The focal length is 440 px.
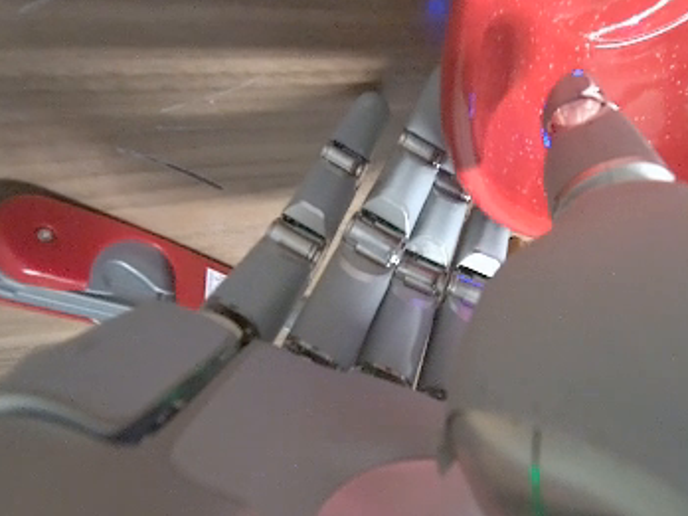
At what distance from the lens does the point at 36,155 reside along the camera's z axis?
0.161 m

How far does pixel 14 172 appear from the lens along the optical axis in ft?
0.545

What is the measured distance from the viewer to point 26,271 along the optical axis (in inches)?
6.24

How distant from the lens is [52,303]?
174mm

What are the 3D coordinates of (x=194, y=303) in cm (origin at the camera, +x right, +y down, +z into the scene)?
(-6.3, 1.9, 20.1)

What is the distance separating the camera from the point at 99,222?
0.181 meters

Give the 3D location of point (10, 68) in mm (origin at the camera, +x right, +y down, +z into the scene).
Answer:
(-90, -48, 136)

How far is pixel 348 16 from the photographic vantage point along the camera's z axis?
0.133 meters

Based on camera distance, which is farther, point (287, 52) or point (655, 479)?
point (287, 52)

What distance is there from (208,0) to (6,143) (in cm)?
8.2

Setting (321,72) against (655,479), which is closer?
(655,479)

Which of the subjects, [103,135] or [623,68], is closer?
[623,68]

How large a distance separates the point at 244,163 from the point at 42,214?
0.225 feet

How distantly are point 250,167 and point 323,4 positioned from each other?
0.066 meters

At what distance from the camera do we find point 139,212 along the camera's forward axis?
190 millimetres

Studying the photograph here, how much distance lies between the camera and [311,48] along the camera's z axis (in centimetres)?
14.0

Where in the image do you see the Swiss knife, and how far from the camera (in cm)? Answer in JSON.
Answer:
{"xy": [58, 252], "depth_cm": 16.7}

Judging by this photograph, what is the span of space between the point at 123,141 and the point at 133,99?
1.8cm
